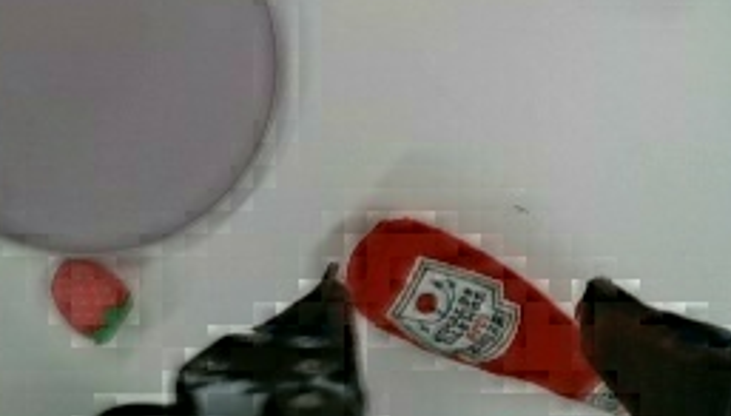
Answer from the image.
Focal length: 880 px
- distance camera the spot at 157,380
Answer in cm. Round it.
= 57
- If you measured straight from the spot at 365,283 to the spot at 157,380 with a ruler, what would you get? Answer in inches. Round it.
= 6
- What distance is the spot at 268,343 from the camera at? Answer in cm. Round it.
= 14
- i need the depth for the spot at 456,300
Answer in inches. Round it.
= 22
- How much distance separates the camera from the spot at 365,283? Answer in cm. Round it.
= 56
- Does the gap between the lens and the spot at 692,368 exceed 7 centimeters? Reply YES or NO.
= YES
